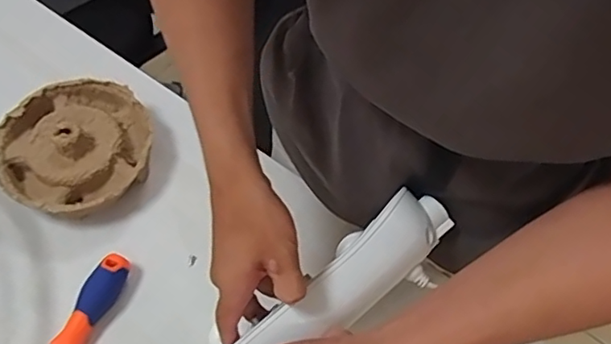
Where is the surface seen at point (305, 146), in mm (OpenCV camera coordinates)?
(1, -24, 554)

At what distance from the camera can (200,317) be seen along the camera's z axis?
0.562 m

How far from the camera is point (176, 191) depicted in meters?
0.630

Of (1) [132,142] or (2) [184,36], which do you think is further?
(1) [132,142]

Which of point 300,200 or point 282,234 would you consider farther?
point 300,200

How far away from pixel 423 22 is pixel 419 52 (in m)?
0.024

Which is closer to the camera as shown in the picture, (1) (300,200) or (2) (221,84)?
(2) (221,84)

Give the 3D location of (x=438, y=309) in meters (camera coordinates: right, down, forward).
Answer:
(0.091, 0.094, 0.371)

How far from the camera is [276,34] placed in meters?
0.551

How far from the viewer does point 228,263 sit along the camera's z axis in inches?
16.05

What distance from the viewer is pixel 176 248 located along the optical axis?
23.45 inches

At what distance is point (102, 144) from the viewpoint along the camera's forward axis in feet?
2.008

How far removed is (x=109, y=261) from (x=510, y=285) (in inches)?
15.31

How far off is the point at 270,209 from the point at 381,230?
4.15 inches

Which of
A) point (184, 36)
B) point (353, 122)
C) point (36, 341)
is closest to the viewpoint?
point (184, 36)

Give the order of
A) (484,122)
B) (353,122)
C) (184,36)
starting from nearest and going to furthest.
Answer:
(484,122), (184,36), (353,122)

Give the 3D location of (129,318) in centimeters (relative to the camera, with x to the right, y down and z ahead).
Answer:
(-17.7, 14.8, 55.9)

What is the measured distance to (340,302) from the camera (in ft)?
1.451

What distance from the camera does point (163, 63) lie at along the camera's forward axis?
1142 millimetres

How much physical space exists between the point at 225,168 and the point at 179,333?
234mm

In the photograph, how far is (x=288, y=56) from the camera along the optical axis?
53.4cm

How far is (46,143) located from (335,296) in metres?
0.365

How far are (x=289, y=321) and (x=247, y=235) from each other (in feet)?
0.284
